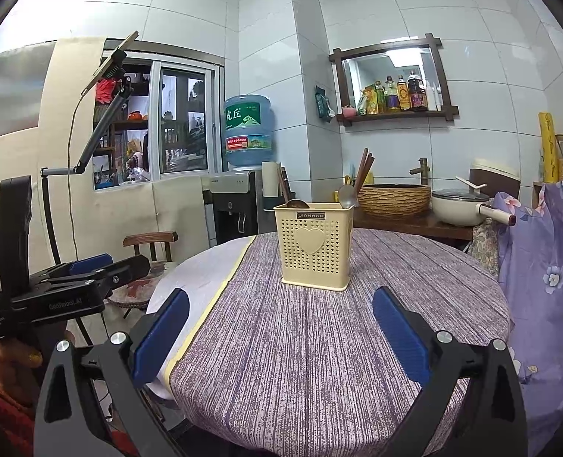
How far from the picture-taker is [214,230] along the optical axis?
4.221ft

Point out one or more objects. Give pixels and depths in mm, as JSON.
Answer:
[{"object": "pot", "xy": [462, 206], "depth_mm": 662}, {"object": "woven basin", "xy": [393, 199], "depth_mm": 882}]

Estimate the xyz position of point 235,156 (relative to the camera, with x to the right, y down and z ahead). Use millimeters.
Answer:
(-238, -370, 1129)

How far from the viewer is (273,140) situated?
1.235m

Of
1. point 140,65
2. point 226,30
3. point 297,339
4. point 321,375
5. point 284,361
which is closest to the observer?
point 321,375

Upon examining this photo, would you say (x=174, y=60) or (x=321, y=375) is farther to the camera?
(x=174, y=60)

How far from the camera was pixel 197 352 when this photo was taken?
0.260 m

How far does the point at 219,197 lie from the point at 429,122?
1.267 metres

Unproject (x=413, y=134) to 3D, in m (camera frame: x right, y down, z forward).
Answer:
(0.765, -0.536, 1.085)

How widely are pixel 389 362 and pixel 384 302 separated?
0.187 meters

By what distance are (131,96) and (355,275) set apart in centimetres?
143.8

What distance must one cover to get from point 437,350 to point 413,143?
136.6 cm

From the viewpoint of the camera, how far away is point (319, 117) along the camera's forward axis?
1170 millimetres

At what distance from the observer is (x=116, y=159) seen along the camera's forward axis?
3.093 ft

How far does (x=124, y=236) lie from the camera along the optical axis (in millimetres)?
885

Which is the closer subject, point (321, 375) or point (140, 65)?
point (321, 375)

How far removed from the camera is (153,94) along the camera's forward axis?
2.981 ft

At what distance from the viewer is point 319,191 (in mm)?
1224
